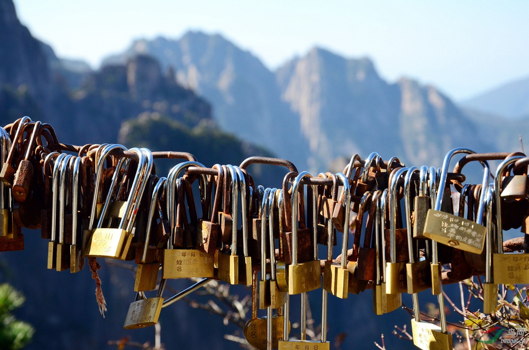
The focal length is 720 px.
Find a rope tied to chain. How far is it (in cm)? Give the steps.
Position in the image: (98, 285)
Endpoints: (92, 257), (103, 317)
Apparent span = √((103 - 92)² + (317 - 257)²) = 61 px
True span ≈ 6.5 cm
Distance = focal length × true span / apparent span = 720 × 6.5 / 61 = 76.7 cm
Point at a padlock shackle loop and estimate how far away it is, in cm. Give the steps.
Position in the image: (489, 234)
Endpoints: (488, 283), (490, 184)
Apparent span = √((490 - 488)² + (283 - 184)²) = 99 px
True span ≈ 9.0 cm
Distance = focal length × true span / apparent span = 720 × 9.0 / 99 = 65.5 cm
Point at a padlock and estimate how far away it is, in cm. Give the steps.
Position in the image: (395, 265)
Endpoints: (394, 171), (394, 293)
Apparent span = 293 - 171 = 122 px
True span ≈ 11.7 cm
Distance = focal length × true span / apparent span = 720 × 11.7 / 122 = 69.0 cm
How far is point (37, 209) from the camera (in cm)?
76.6
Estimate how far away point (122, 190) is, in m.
0.749
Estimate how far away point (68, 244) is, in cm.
73.6
